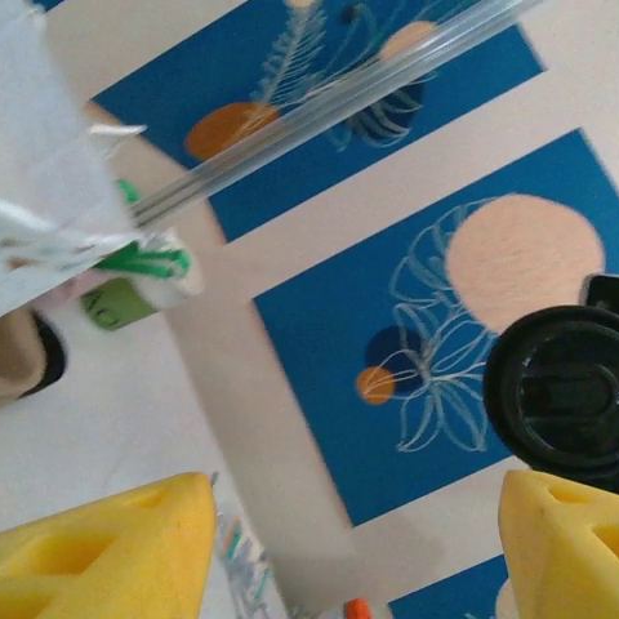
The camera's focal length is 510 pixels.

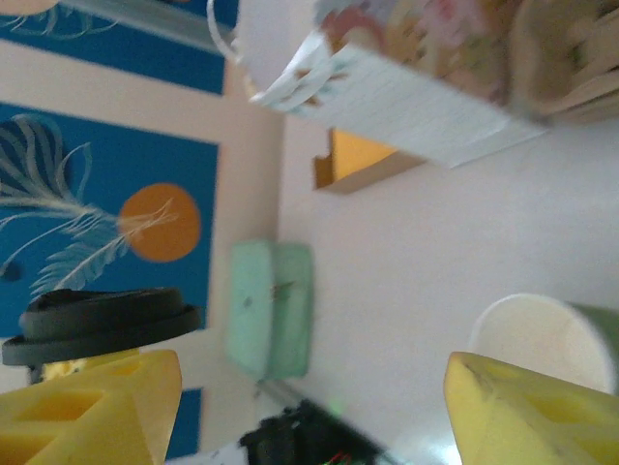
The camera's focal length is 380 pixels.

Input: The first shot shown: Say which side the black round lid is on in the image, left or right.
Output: right
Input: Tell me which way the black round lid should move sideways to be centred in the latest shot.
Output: right
